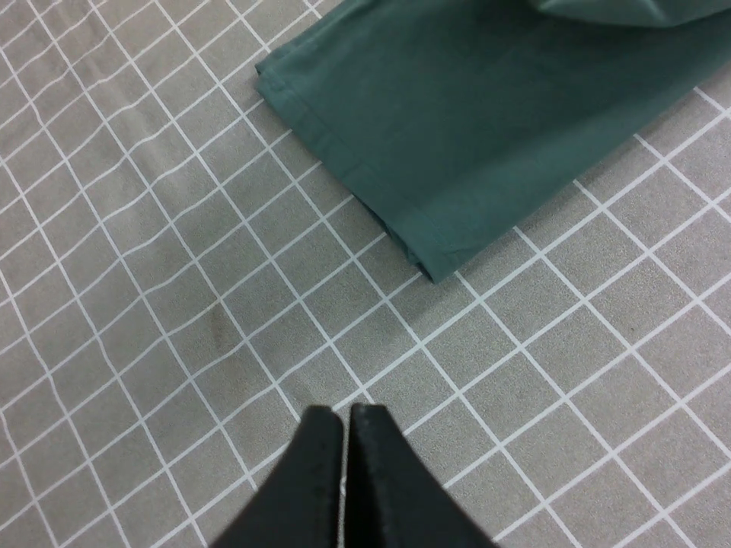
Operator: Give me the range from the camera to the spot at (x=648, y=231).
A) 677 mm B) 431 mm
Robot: B) 431 mm
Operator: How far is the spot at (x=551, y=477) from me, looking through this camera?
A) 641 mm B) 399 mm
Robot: B) 399 mm
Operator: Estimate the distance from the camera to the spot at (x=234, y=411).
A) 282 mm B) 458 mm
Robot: B) 458 mm
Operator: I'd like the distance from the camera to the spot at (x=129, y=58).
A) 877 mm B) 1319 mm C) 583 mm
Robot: C) 583 mm
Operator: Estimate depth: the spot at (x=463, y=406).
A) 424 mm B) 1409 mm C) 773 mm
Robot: A) 424 mm
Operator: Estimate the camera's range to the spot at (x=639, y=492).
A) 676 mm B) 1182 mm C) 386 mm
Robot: C) 386 mm
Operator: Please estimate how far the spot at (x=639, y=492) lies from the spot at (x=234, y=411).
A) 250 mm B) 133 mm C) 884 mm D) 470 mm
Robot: A) 250 mm
